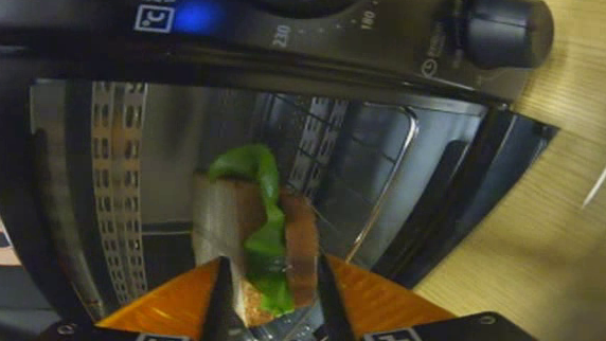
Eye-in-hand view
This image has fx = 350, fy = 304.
Can you tell how far the toaster oven at x=218, y=67 is from the camera? A rough figure will do.
Approx. 3 inches
how far is it the point at x=427, y=256 to the toaster oven at x=218, y=67
A rough figure will do.
Approx. 7 inches
So how far is the point at x=522, y=21 from the point at x=46, y=27? A rough figure will do.
Approx. 5 inches
In this picture, how far from the camera is the point at x=27, y=227? A rough figure will do.
Approx. 3 inches
